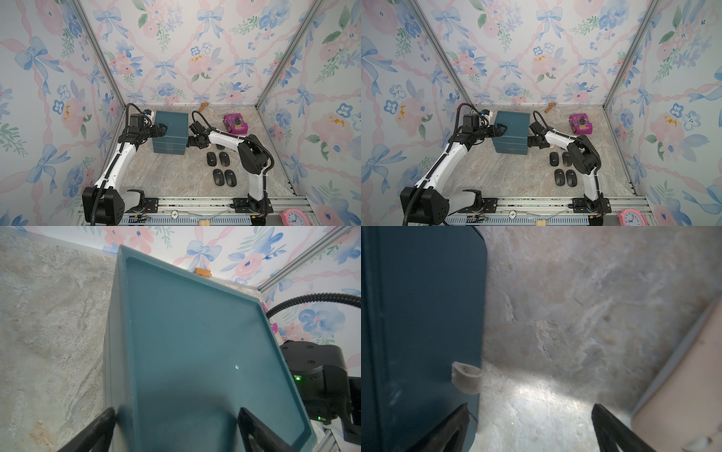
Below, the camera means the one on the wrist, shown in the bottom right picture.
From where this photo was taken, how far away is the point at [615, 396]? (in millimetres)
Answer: 103 mm
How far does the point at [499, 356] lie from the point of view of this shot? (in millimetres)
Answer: 123 mm
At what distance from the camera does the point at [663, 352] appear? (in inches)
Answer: 3.6 in
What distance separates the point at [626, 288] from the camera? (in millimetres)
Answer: 91 mm
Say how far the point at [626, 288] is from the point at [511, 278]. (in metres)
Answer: 0.090 m
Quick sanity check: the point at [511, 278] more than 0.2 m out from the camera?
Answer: no
